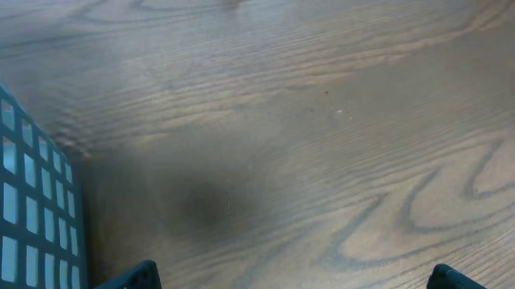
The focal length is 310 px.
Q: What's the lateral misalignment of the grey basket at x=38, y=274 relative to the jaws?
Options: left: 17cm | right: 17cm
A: left: 17cm
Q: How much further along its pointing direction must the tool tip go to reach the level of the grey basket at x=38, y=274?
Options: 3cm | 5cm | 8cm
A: 8cm
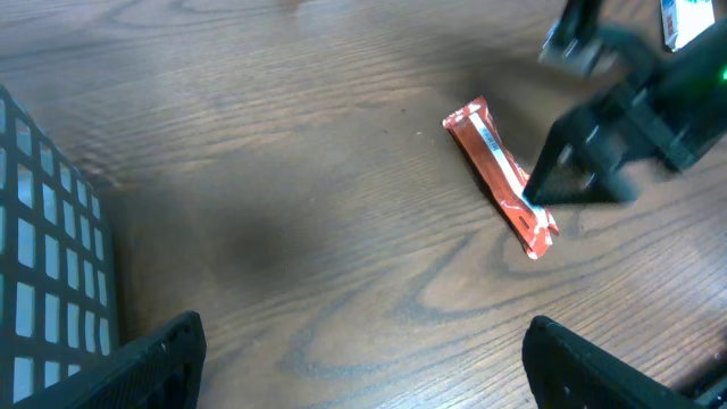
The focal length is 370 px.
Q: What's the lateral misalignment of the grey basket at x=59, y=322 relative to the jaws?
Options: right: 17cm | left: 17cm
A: left: 17cm
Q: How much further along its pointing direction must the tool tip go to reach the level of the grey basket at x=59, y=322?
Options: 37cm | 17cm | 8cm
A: 8cm
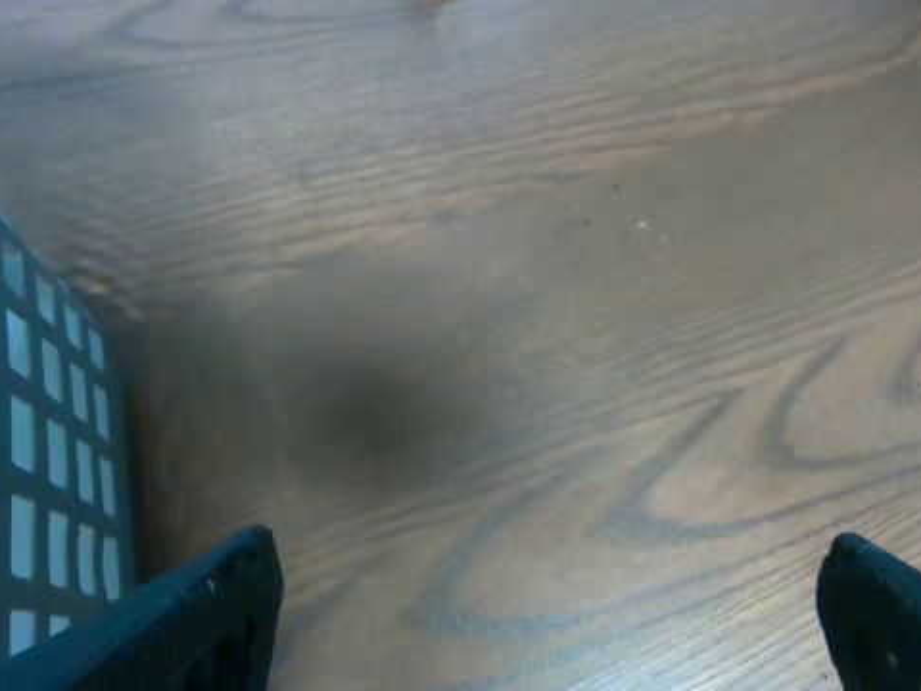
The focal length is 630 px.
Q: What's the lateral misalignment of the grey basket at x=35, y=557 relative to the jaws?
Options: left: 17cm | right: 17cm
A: left: 17cm
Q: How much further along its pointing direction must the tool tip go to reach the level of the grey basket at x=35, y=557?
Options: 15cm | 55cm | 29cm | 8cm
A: 8cm
